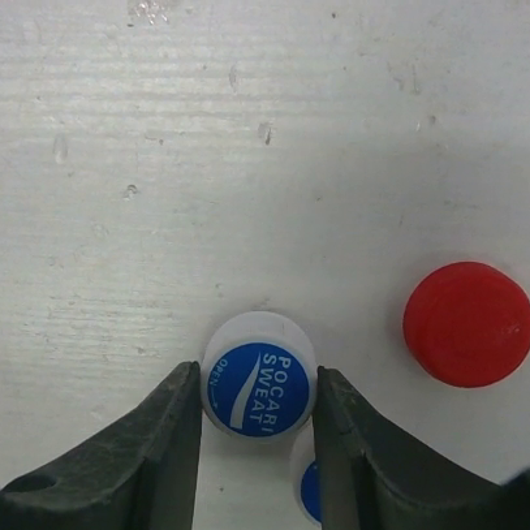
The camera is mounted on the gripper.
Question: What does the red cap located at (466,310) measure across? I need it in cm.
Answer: about 3.3 cm

